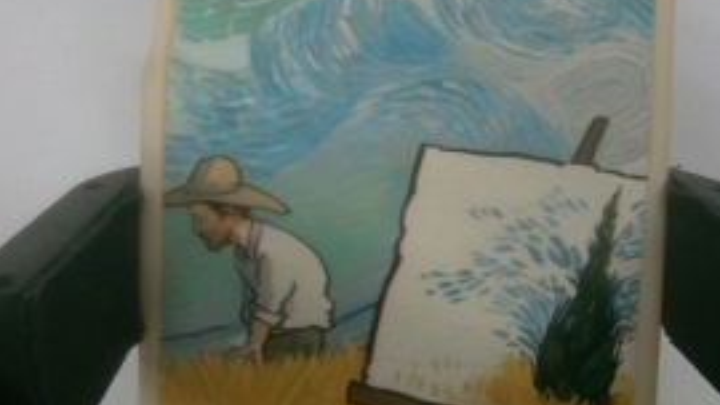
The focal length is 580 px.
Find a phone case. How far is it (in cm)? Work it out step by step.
Position in the image: (406, 99)
Edges: (145, 148), (665, 155)
Apparent span = sqrt((665 - 145)^2 + (155 - 148)^2) = 520 px
Physical span ≈ 7.2 cm
Distance from the camera = focal length * physical span / apparent span = 580 * 7.2 / 520 = 8.0 cm
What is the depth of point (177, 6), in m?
0.076
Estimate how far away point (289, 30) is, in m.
0.075
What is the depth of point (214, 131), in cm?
7.6
